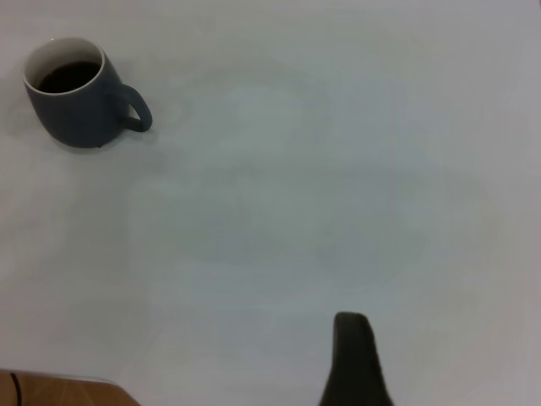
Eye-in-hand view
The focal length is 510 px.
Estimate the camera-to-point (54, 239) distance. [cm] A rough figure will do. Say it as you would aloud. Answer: fifty-two centimetres
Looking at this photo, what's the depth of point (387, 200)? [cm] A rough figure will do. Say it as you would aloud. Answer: fifty-four centimetres
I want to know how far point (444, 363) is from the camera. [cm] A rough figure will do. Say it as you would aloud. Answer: forty-six centimetres
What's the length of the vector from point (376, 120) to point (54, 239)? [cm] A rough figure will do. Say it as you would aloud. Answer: thirty-seven centimetres
